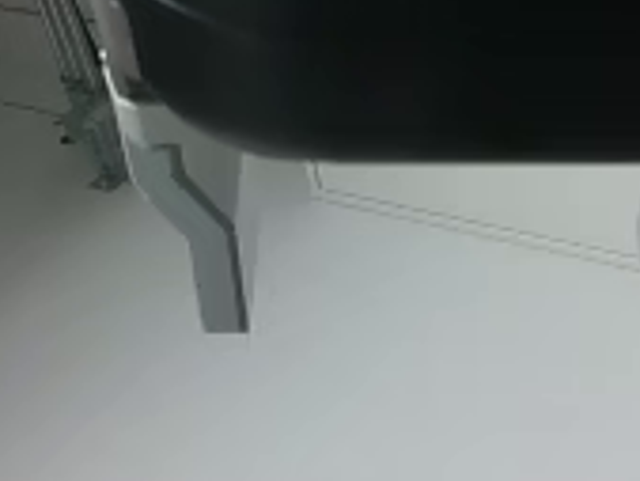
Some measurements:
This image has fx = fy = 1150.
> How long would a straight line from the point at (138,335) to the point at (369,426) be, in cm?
44.2 centimeters
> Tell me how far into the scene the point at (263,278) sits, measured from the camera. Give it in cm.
185.5 centimeters
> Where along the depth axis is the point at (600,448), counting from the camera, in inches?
56.6 inches
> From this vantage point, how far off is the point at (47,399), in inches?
67.7 inches
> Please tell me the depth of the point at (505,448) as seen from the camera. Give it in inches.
57.8 inches
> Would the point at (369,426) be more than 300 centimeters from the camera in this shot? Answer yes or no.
no
